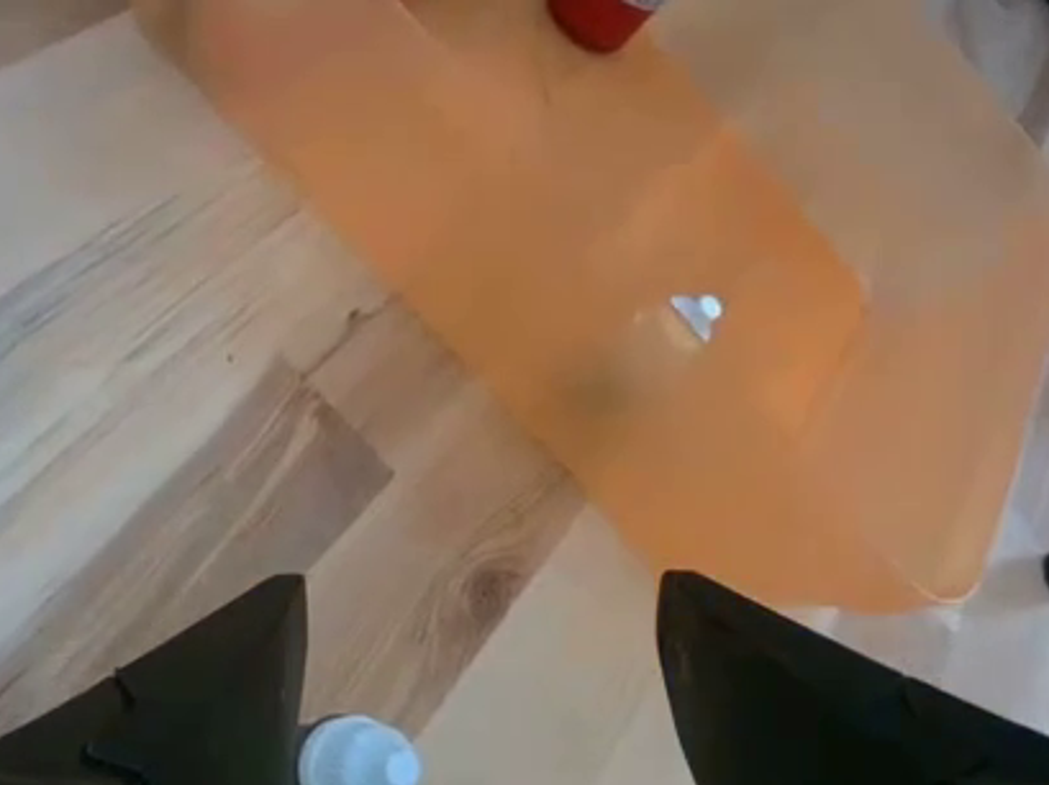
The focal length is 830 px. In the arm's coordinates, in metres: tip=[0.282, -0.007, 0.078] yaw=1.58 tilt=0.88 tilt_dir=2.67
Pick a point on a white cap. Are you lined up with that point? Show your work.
White cap: pixel (352, 768)
Going straight down, the gripper lands at: (275, 693)
Offset right in the picture ≈ 0.000 m
Offset up in the picture ≈ -0.017 m
Picture right, in the arm's axes = (cos(yaw), sin(yaw)) = (cos(1.58), sin(1.58)) = (-0.009, 1.000)
Picture up, in the arm's axes = (-sin(yaw), cos(yaw)) = (-1.000, -0.009)
Move = offset right × picture right + offset up × picture up = 0.000 × (-0.009, 1.000) + (-0.017) × (-1.000, -0.009) = (0.017, 0.000) m
Target = tip + move = (0.282, -0.007) + (0.017, 0.000) = (0.299, -0.007) m
Length of the move = √(0.017² + 0.000²) = 0.017 m
Lined up (within 0.02 m)? 0.017 < 0.02, so yes
